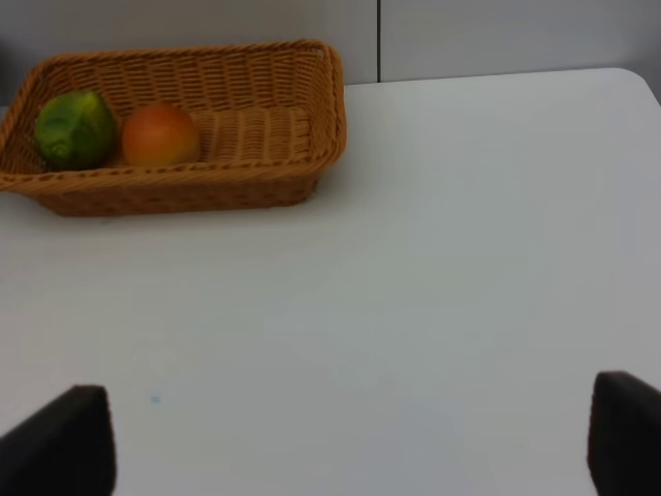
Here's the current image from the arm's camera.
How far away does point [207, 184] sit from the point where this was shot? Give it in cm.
I'd estimate 49.8 cm.
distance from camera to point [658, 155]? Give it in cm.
Estimated at 55.7 cm.
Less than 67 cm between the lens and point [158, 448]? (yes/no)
Yes.
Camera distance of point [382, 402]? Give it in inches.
The camera is 16.1 in from point [382, 402].
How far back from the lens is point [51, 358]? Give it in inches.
Depth: 17.9 in.
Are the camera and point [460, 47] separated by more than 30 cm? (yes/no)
Yes.
